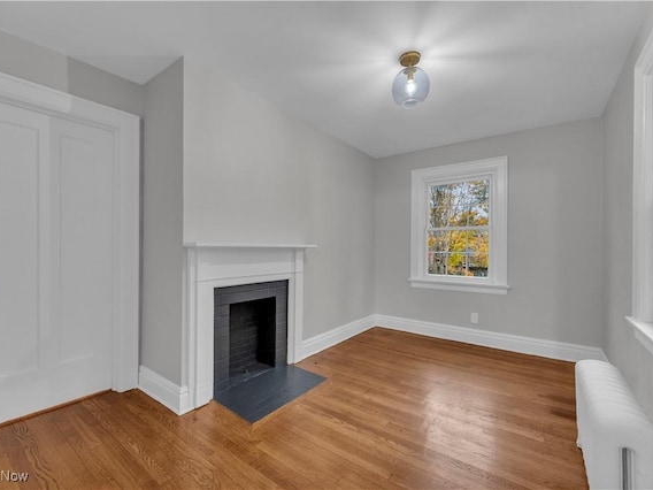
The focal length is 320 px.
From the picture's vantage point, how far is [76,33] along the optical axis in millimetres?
2001

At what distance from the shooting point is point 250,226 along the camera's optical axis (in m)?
2.71

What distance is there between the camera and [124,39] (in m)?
2.06

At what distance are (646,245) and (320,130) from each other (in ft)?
9.51

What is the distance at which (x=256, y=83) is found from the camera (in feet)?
8.48

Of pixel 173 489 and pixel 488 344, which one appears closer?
pixel 173 489

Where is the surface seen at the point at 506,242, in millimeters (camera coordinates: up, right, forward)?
(34, 2051, 3545)

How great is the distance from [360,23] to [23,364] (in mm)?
3049

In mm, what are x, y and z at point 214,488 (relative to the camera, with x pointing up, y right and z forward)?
(-1177, -541, 1537)

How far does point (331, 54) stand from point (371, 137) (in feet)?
5.46

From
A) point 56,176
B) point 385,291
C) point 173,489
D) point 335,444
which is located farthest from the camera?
point 385,291

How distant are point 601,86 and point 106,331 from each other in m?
4.39

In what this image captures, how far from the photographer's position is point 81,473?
1635mm

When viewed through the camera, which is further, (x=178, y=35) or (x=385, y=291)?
(x=385, y=291)

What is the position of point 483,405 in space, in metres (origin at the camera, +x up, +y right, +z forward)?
(-1.18, 1.16, 2.29)

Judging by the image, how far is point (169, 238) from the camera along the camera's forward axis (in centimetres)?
234

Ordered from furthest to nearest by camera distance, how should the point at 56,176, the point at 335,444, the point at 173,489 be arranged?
the point at 56,176, the point at 335,444, the point at 173,489

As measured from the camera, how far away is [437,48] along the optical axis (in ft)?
6.74

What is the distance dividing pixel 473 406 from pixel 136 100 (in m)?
3.52

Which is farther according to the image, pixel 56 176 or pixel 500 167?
pixel 500 167

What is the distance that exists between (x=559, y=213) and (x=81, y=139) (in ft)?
14.3

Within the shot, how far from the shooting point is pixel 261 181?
2.81 meters

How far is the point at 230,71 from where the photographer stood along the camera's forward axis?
244 centimetres
